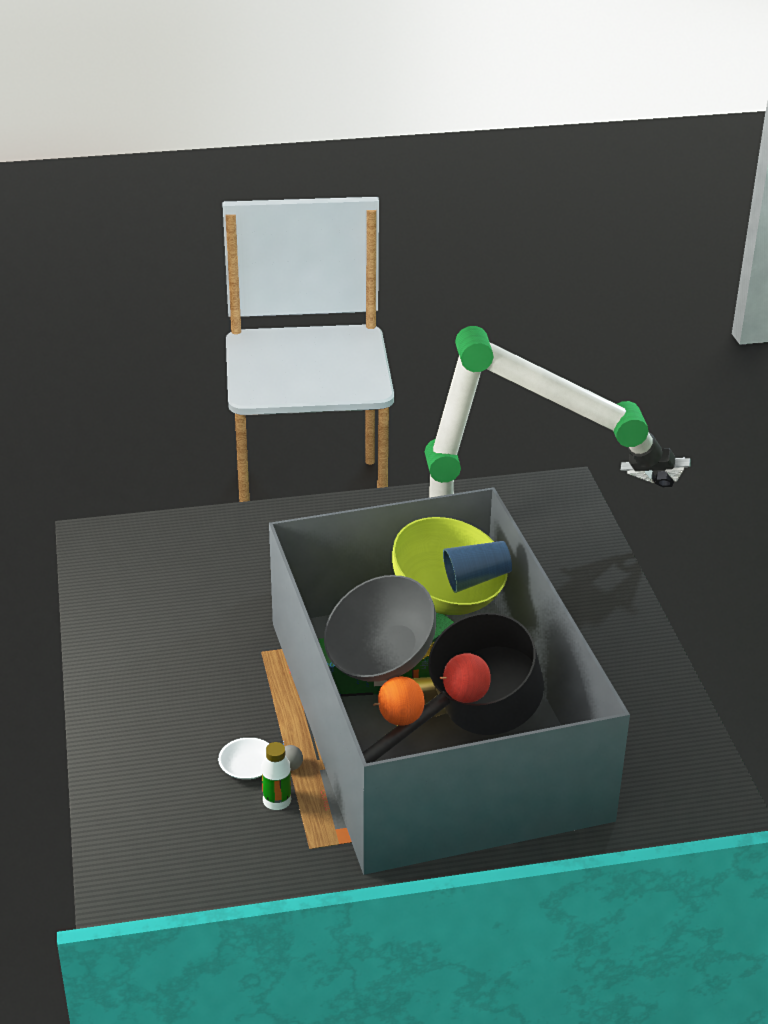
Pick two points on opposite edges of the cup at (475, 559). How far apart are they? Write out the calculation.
True size ≈ 6.2 cm
Edge pixels: (471, 545), (483, 581)
Size in the image = √((483 - 471)² + (581 - 545)²) = 38 px
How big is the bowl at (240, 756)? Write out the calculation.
True size ≈ 6.8 cm
Edge pixels: (220, 752), (262, 761)
Size in the image = √((262 - 220)² + (761 - 752)²) = 43 px
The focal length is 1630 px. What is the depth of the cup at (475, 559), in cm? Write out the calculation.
Distance from the camera = focal length · true size / size in the image = 1630 · 6.2 / 38 = 265.9 cm
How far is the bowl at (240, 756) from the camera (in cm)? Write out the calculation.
Distance from the camera = focal length · true size / size in the image = 1630 · 6.8 / 43 = 257.8 cm
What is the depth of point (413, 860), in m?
2.41
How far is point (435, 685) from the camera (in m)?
2.52
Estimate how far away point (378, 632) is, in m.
2.58
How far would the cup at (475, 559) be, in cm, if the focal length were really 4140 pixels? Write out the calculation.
Distance from the camera = focal length · true size / size in the image = 4140 · 6.2 / 38 = 675.5 cm
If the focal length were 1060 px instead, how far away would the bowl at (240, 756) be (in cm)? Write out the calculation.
Distance from the camera = focal length · true size / size in the image = 1060 · 6.8 / 43 = 167.6 cm
